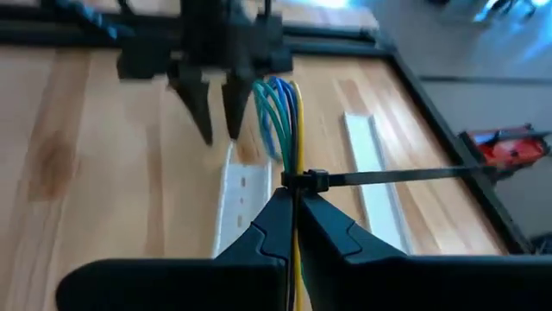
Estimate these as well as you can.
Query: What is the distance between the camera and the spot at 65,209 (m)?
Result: 0.274 m.
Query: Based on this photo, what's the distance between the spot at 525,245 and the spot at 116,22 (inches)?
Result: 25.9 in.
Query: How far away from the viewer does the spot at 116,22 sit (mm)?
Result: 427 mm.
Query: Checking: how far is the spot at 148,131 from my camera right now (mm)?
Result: 344 mm.
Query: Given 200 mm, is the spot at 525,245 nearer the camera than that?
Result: Nope.
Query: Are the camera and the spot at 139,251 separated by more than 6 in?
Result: Yep.
